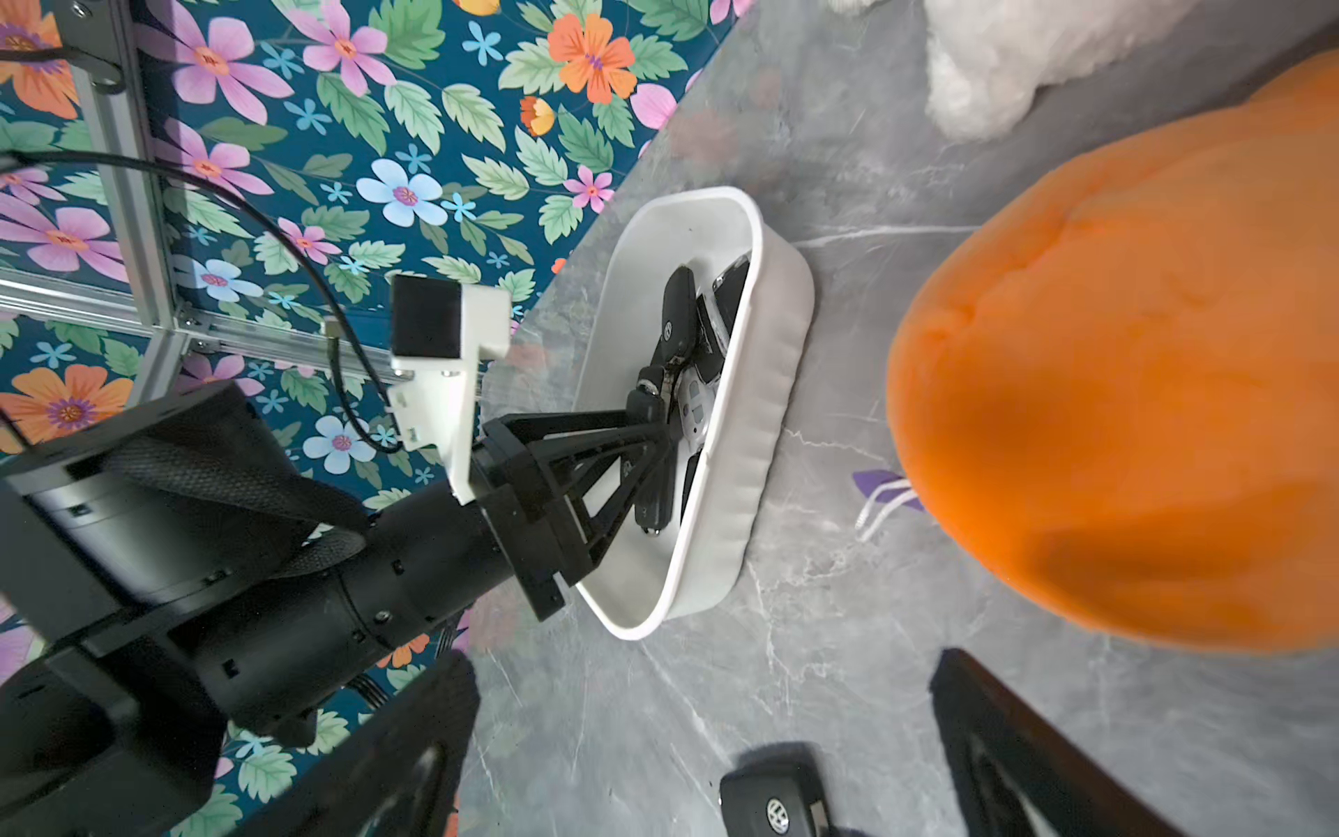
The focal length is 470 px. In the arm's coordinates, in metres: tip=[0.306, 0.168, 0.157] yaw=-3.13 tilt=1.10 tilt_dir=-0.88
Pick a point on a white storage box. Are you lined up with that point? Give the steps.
White storage box: pixel (754, 434)
Where the gripper would land if it went straight down: (985, 624)
Offset right in the image ~ -0.091 m
Offset up in the image ~ 0.085 m
Image right, in the arm's axes = (cos(yaw), sin(yaw)) = (cos(-3.13), sin(-3.13)) = (-1.000, -0.012)
Image up, in the arm's axes = (-sin(yaw), cos(yaw)) = (0.012, -1.000)
Move = offset right * image right + offset up * image up = -0.091 * (-1.000, -0.012) + 0.085 * (0.012, -1.000) = (0.092, -0.084) m
Goal = tip + move = (0.306, 0.168) + (0.092, -0.084) = (0.398, 0.084) m
Length of the move = sqrt(0.092**2 + (-0.084)**2) = 0.125 m
Lined up (within 0.02 m)? 0.125 >= 0.02, so no
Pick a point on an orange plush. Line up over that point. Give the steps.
Orange plush: pixel (1123, 376)
Where the gripper would land if it went straight down: (985, 624)
Offset right in the image ~ 0.068 m
Offset up in the image ~ 0.054 m
Image right, in the arm's axes = (cos(yaw), sin(yaw)) = (cos(-3.13), sin(-3.13)) = (-1.000, -0.012)
Image up, in the arm's axes = (-sin(yaw), cos(yaw)) = (0.012, -1.000)
Move = offset right * image right + offset up * image up = 0.068 * (-1.000, -0.012) + 0.054 * (0.012, -1.000) = (-0.067, -0.055) m
Goal = tip + move = (0.306, 0.168) + (-0.067, -0.055) = (0.239, 0.113) m
Length of the move = sqrt((-0.067)**2 + (-0.055)**2) = 0.087 m
Lined up to begin with (within 0.02 m)? 0.087 >= 0.02, so no
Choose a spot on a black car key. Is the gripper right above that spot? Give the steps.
Black car key: pixel (772, 810)
Where the gripper would land if it went straight down: (985, 624)
Offset right in the image ~ -0.101 m
Offset up in the image ~ -0.084 m
Image right, in the arm's axes = (cos(yaw), sin(yaw)) = (cos(-3.13), sin(-3.13)) = (-1.000, -0.012)
Image up, in the arm's axes = (-sin(yaw), cos(yaw)) = (0.012, -1.000)
Move = offset right * image right + offset up * image up = -0.101 * (-1.000, -0.012) + (-0.084) * (0.012, -1.000) = (0.100, 0.085) m
Goal = tip + move = (0.306, 0.168) + (0.100, 0.085) = (0.406, 0.253) m
Length of the move = sqrt(0.100**2 + 0.085**2) = 0.131 m
Lined up (within 0.02 m)? 0.131 >= 0.02, so no
